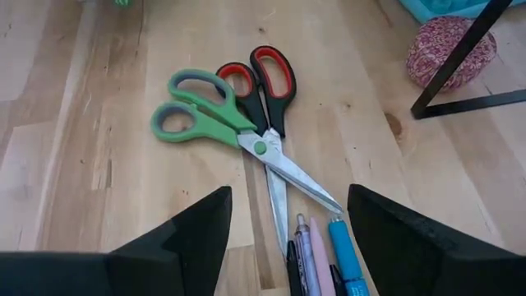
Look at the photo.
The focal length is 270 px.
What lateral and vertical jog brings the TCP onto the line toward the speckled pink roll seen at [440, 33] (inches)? Right: 5.4 inches, up: 2.8 inches
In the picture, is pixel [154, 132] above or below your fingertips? Above
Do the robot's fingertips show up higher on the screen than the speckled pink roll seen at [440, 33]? No
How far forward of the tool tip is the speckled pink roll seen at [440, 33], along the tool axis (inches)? 5.8 inches
